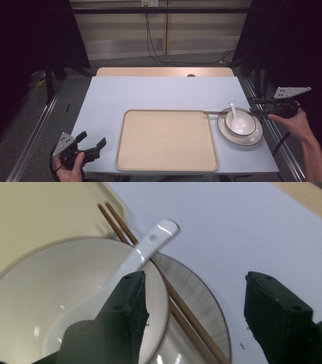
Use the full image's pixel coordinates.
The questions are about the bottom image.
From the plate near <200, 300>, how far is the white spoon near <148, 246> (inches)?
2.8 in
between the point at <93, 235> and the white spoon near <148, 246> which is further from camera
the point at <93, 235>
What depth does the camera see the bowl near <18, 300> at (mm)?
156 mm
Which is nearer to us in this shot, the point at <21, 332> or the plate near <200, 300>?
the point at <21, 332>
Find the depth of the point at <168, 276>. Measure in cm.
20.8 cm
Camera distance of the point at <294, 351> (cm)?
7.1 cm
